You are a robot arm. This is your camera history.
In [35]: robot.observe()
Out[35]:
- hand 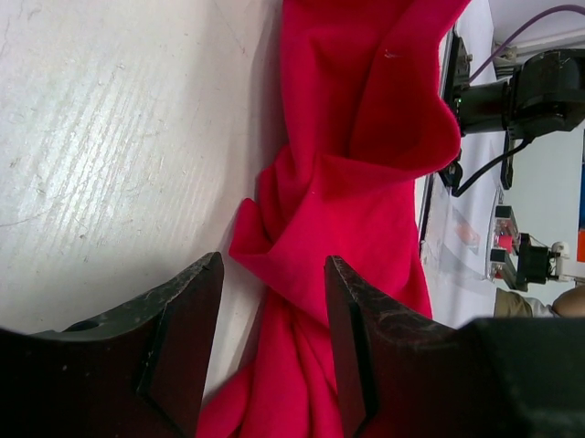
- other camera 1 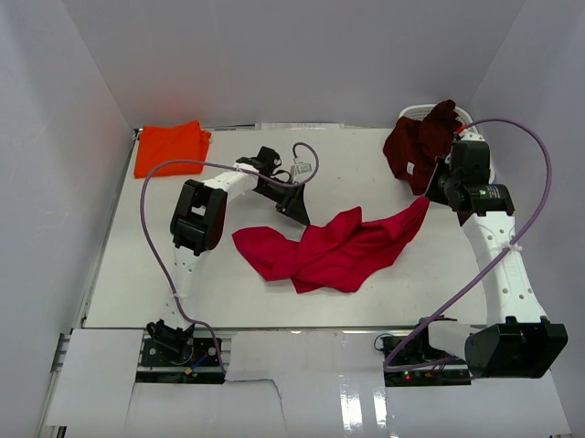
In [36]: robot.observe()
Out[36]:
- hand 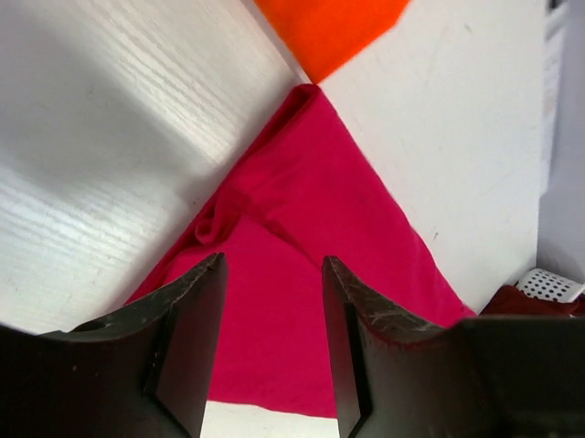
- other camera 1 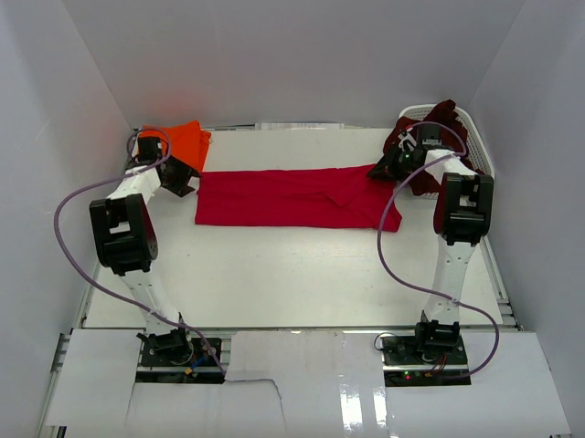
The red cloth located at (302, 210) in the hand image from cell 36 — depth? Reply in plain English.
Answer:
I'd say 219 mm.
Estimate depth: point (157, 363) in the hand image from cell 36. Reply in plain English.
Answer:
Somewhere near 75 mm.
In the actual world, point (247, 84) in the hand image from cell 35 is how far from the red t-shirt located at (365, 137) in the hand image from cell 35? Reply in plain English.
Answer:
The distance is about 71 mm.
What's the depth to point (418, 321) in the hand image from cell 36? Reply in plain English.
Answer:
81 mm from the camera.
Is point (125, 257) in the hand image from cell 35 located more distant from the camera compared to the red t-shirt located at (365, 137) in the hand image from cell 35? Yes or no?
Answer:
No
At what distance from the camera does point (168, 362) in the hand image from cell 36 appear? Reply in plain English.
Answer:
81 mm, roughly.
